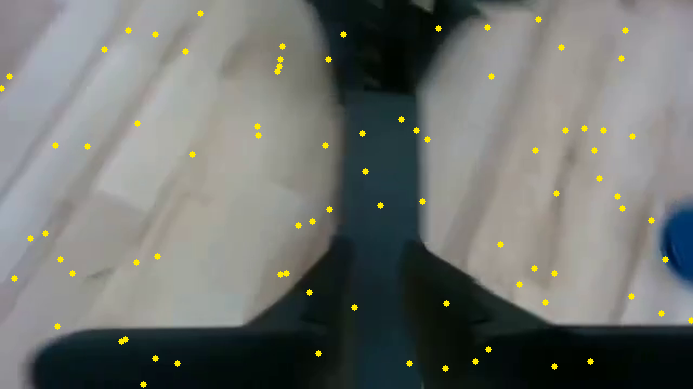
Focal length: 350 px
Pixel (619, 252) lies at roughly 0.283 meters from the camera.
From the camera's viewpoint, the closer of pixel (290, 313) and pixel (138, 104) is pixel (290, 313).
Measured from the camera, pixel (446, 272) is 0.081 meters away.
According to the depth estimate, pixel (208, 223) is 0.245 meters from the camera.
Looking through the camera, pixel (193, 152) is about 0.253 meters away.
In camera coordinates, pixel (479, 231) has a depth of 0.270 meters.
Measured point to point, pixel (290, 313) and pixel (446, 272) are 0.039 meters apart.
